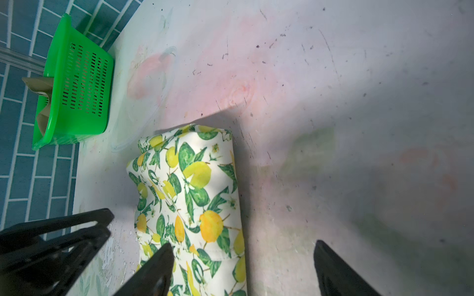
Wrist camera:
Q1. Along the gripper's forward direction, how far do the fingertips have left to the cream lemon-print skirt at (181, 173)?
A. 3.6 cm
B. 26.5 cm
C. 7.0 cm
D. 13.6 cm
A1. C.

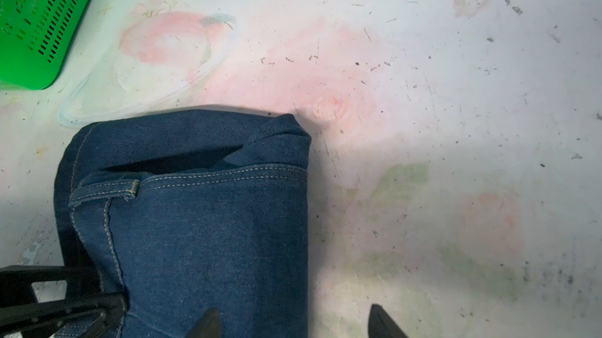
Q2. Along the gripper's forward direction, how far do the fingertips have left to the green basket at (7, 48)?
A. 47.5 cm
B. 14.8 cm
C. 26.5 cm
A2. C.

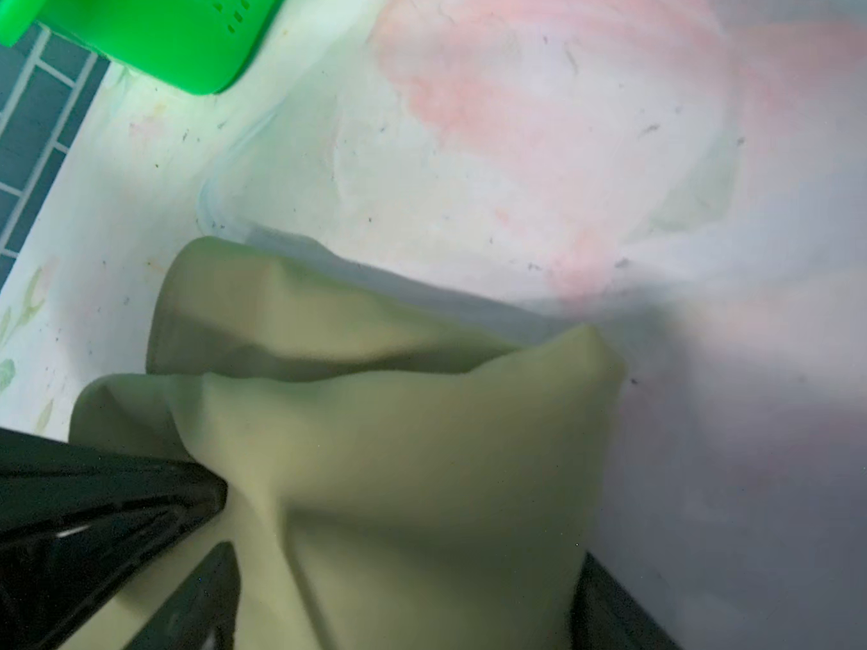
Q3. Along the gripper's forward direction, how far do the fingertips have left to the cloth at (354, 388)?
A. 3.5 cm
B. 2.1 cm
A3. A.

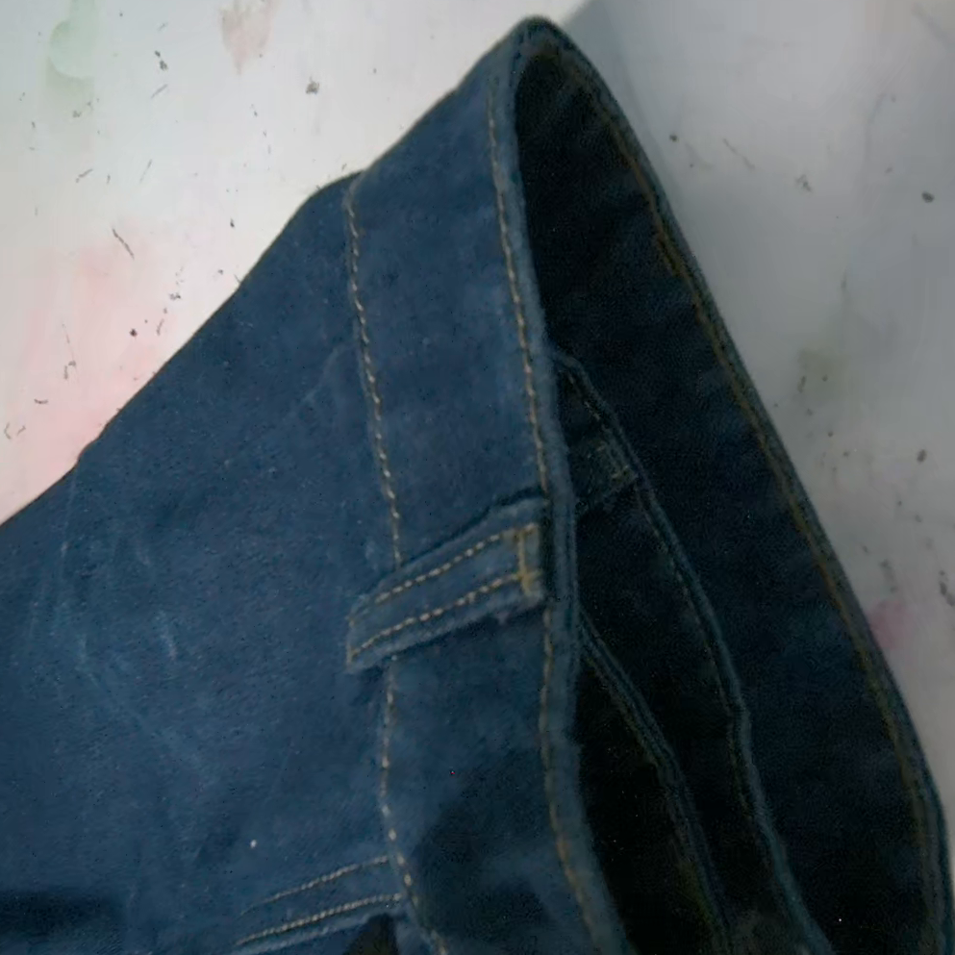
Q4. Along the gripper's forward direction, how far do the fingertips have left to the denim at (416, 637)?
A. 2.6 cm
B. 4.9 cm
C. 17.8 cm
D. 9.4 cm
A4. A.

